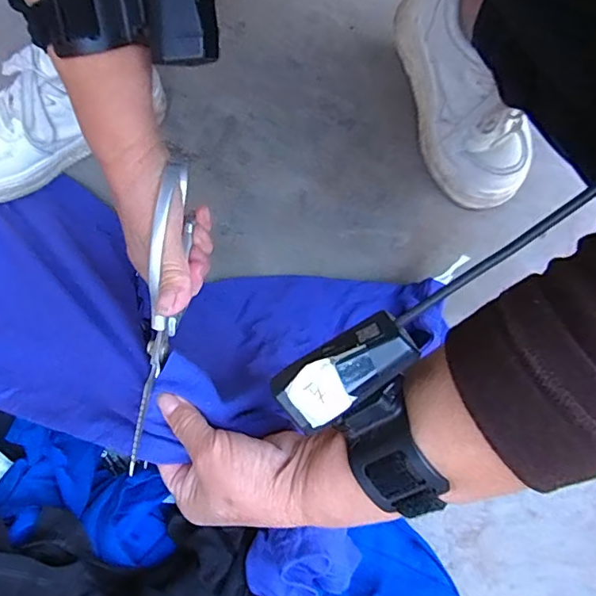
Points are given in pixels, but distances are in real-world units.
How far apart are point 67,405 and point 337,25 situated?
0.567 metres

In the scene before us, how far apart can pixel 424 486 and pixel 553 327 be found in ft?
0.286

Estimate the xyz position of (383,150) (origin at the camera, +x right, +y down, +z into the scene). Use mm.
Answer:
(85, -165, 633)

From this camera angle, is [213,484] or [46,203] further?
[46,203]

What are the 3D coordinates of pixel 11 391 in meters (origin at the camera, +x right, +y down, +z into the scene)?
(-0.245, 0.079, 0.389)

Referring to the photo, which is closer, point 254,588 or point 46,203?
point 254,588

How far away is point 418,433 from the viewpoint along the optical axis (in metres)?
0.247

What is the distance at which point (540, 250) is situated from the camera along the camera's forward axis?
0.613 metres

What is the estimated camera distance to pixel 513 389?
0.732 ft

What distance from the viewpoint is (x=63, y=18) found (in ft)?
0.821

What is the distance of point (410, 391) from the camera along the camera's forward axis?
10.40 inches

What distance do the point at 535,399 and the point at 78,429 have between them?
0.279 meters

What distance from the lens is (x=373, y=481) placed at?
251mm

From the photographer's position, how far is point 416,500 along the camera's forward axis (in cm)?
25.3

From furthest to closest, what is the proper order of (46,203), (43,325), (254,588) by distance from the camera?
(46,203), (43,325), (254,588)

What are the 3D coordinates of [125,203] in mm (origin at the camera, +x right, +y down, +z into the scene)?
(-105, -56, 295)

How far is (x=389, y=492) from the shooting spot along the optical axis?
250mm

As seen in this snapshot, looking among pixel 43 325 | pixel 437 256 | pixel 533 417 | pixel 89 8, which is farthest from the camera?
pixel 437 256

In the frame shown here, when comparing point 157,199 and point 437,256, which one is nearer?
point 157,199

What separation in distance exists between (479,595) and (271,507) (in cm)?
29.2

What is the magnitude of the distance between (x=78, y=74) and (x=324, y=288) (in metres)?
0.319

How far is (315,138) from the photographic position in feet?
2.020

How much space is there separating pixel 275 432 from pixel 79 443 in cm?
18.3
